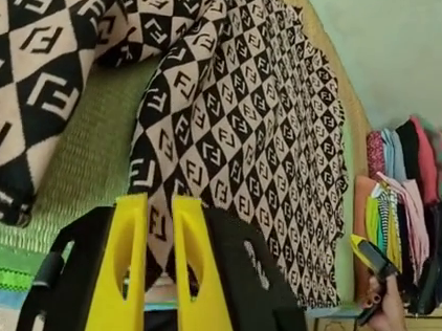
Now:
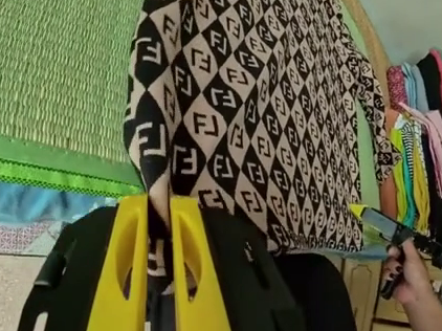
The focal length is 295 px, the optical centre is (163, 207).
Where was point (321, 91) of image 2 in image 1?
[302, 157]
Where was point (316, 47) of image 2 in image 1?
[302, 116]
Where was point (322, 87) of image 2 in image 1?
[304, 153]
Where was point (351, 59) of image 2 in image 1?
[335, 124]
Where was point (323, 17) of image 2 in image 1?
[311, 86]
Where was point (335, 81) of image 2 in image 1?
[317, 148]
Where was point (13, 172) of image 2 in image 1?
moved
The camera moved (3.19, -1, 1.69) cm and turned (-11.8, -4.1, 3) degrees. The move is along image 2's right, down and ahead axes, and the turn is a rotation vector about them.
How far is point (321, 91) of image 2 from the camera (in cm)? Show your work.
Match in image 1: (302, 157)
Lens distortion: too large to triangulate
Depth ≈ 60.5 cm
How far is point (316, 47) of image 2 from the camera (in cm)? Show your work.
Match in image 1: (302, 116)
Lens distortion: too large to triangulate
Depth ≈ 61.8 cm
